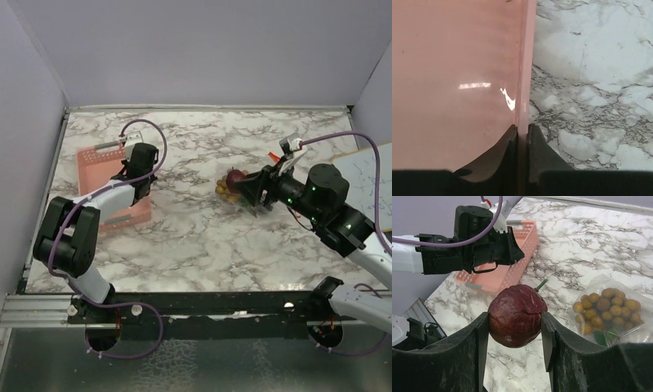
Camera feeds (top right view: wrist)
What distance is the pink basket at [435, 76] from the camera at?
22.2cm
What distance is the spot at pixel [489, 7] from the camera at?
22.6cm
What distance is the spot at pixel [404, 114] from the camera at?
22.3cm
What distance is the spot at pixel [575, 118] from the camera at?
21.3cm
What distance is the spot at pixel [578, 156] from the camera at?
21.0cm
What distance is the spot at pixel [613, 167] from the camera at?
21.0cm
